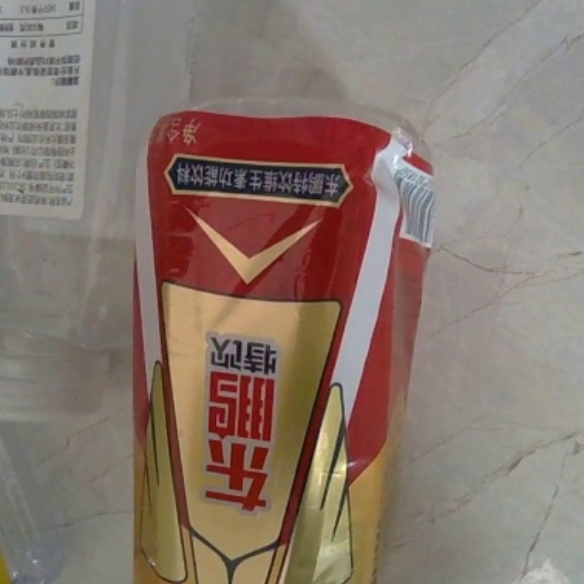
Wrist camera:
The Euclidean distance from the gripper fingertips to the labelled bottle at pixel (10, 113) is 5.2 in.
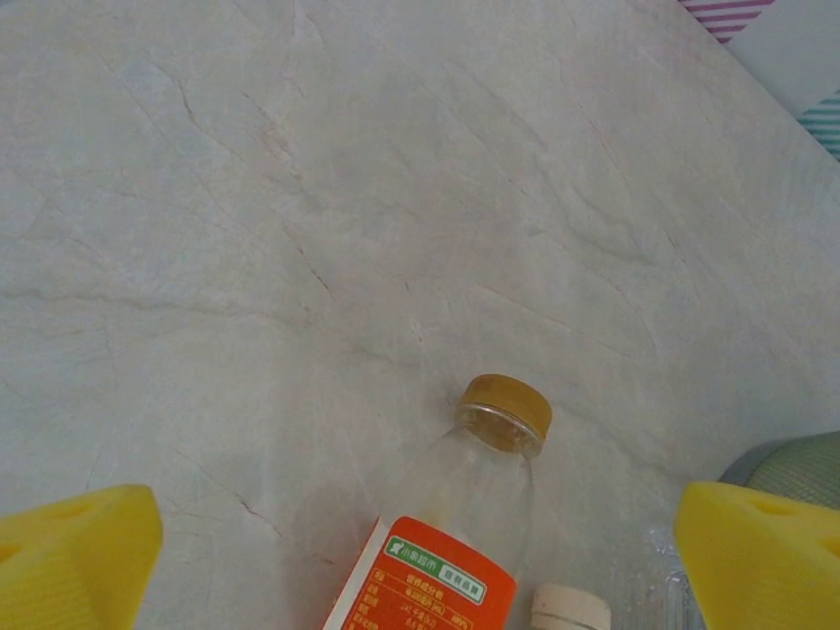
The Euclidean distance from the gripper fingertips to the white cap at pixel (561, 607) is 6.4 in.
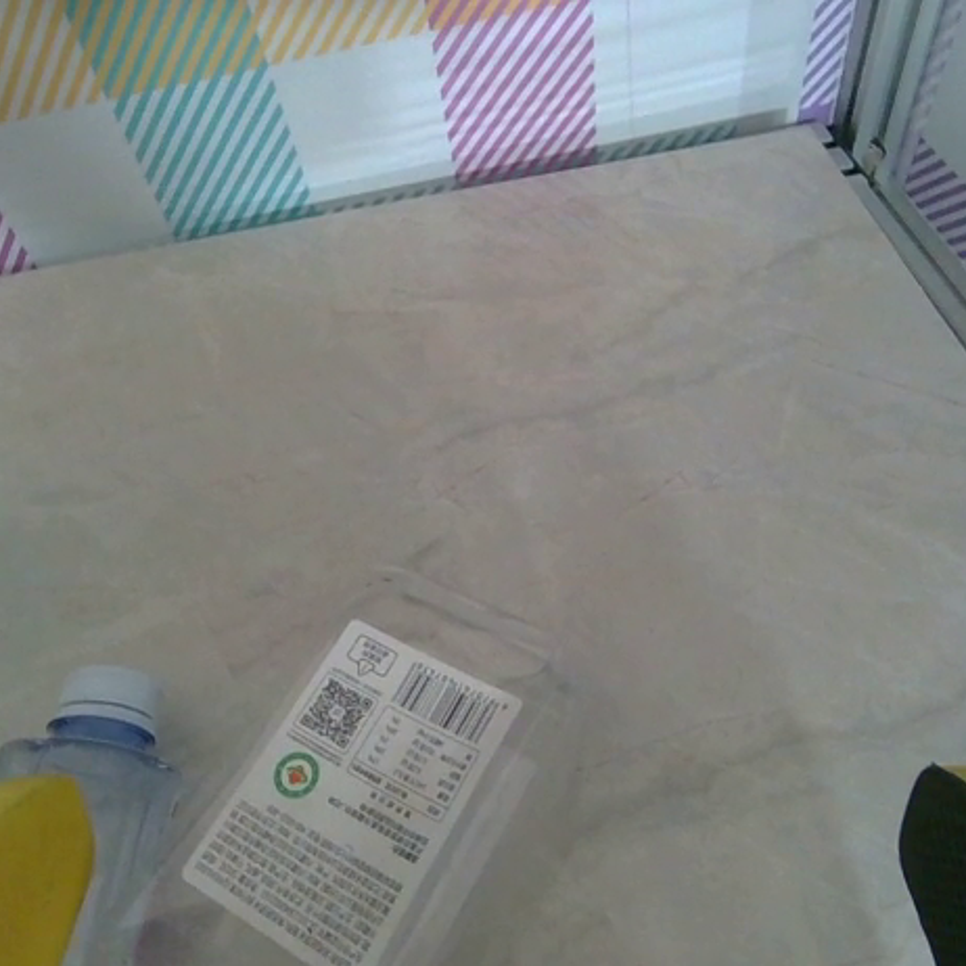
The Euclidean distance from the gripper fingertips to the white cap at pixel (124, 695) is 8.2 in.
